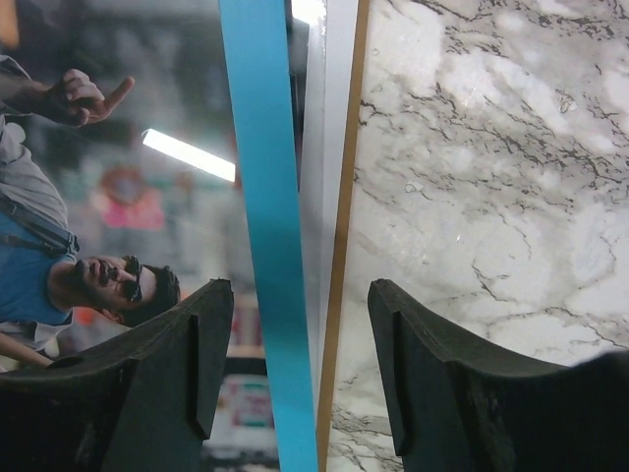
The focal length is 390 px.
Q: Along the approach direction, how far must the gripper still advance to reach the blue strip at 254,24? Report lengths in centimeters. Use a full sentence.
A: Only counting the approach direction, the blue strip at 254,24 is forward of the fingertip plane by 4.3 centimeters.
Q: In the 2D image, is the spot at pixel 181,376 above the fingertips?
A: No.
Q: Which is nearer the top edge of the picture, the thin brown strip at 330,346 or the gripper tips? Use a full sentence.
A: The gripper tips are closer to the top edge than the thin brown strip at 330,346.
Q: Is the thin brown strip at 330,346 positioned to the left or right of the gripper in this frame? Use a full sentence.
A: The side of the gripper that the thin brown strip at 330,346 is on is the right.
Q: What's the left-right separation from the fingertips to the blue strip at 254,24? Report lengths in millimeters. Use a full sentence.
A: Compared with the fingertips, the blue strip at 254,24 sits off to the side by 13 millimeters to the left.
